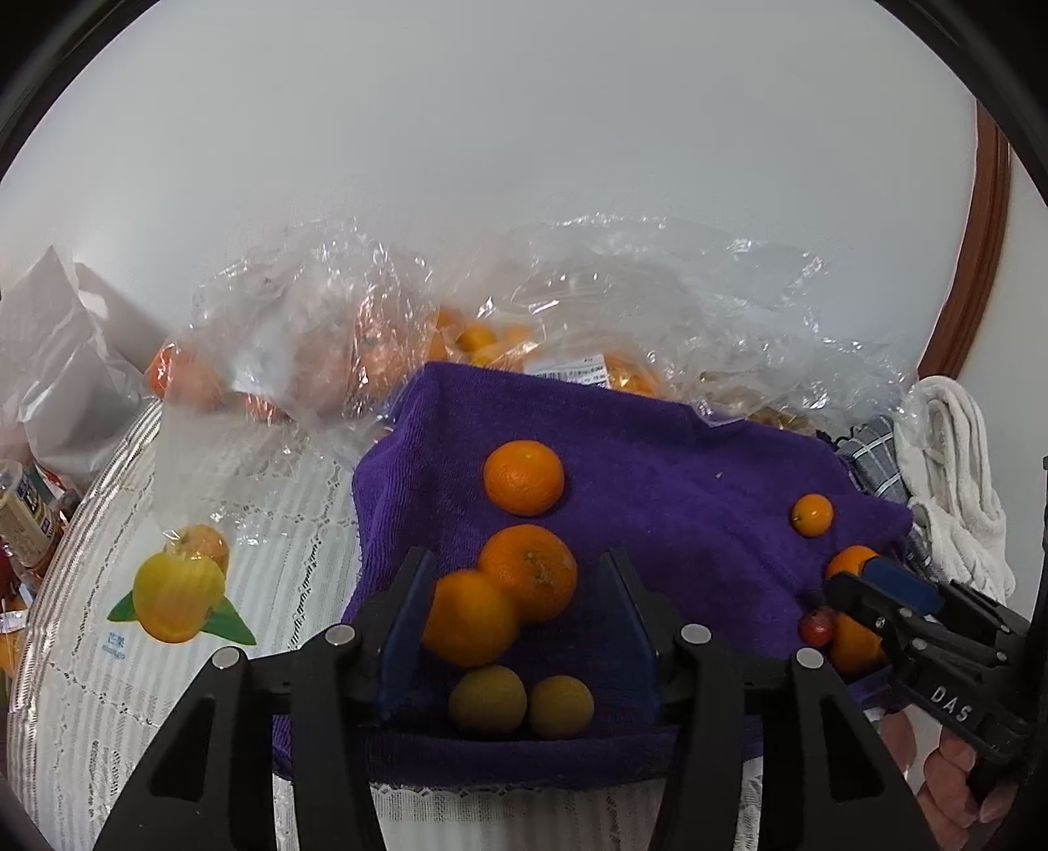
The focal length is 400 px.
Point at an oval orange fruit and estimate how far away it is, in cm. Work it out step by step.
Position in the image: (529, 562)
Edge pixels: (500, 531), (564, 607)
Size in pixels = √((564 - 500)² + (607 - 531)²) = 99 px
True size ≈ 4.0 cm
Depth = focal length × true size / size in pixels = 400 × 4.0 / 99 = 16.2 cm
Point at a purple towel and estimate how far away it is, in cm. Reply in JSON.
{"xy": [696, 501], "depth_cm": 23.8}
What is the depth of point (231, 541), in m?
0.158
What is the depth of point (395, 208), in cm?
26.6
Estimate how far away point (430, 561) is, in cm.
10.9
